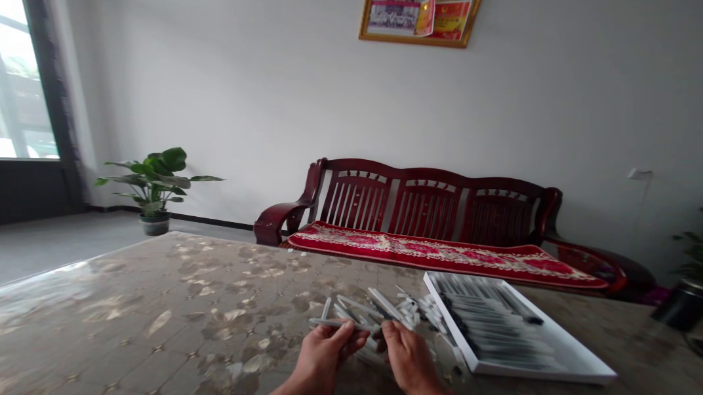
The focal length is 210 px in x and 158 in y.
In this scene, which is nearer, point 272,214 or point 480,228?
point 272,214

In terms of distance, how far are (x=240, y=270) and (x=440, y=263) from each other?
2.752ft

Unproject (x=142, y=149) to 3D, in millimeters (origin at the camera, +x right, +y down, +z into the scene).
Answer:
(-1655, -509, 1755)

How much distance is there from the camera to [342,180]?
1505mm

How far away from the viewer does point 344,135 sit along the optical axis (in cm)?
159.9

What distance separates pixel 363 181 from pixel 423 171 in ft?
1.438

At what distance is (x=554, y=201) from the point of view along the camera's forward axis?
1.331 m

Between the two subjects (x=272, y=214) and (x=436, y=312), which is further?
(x=272, y=214)

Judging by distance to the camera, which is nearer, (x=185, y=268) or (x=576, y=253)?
(x=185, y=268)

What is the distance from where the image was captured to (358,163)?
4.810 ft

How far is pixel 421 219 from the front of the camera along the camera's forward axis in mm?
1454

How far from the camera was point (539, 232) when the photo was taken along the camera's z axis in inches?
53.59

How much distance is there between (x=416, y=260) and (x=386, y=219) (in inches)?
21.38

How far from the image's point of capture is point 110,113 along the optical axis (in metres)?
1.709

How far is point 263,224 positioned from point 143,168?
1175mm

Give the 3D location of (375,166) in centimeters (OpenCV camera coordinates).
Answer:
(17.5, -29.1, 147.4)

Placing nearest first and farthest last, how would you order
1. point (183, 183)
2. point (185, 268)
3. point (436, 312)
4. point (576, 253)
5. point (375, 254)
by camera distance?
point (436, 312), point (185, 268), point (375, 254), point (576, 253), point (183, 183)

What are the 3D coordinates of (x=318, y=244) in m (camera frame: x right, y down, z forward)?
(-0.163, 0.313, 1.028)

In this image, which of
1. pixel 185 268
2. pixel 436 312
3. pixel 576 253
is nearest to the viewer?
pixel 436 312

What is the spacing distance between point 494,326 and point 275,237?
2.996 ft

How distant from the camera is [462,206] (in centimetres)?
142.7

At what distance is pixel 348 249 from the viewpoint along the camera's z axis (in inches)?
39.32

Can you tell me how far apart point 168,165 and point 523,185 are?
259.4 cm
